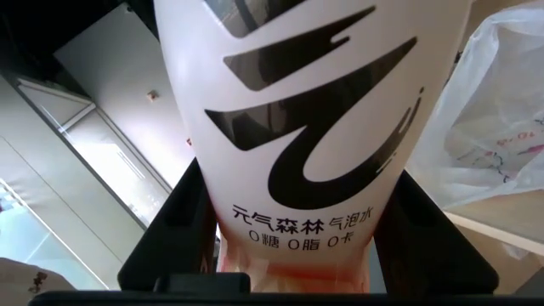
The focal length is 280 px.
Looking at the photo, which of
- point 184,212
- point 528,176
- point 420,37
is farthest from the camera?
point 528,176

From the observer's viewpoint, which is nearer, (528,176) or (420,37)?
(420,37)

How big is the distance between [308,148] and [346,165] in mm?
10

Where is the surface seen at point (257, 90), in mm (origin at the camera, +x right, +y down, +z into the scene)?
(-3, -12, 53)

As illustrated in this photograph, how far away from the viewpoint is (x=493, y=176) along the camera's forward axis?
0.320 metres

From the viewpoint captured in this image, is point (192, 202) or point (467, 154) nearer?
point (192, 202)

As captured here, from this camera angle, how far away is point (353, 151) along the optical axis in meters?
0.061

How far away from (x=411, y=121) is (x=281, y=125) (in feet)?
0.097

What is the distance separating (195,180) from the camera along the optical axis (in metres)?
0.094

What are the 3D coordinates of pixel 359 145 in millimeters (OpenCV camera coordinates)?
(19, -2, 60)

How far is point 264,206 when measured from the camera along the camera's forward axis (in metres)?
0.071

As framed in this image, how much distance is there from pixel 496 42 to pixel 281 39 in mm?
548

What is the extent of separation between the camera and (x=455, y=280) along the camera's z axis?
6.3 centimetres

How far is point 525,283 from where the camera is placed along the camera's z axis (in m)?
1.157

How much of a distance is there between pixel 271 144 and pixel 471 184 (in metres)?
0.359

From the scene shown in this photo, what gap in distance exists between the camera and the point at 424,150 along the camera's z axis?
43.2cm

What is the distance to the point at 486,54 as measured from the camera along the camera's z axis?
1.457 feet

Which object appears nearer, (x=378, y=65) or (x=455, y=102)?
(x=378, y=65)

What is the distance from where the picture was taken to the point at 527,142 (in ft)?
1.186

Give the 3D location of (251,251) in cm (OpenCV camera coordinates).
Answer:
(-0.6, 3.0, 8.6)

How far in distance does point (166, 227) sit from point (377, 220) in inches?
2.49

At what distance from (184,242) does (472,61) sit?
54.4 centimetres

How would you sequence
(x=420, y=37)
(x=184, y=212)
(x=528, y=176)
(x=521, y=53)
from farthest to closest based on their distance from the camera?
1. (x=521, y=53)
2. (x=528, y=176)
3. (x=184, y=212)
4. (x=420, y=37)
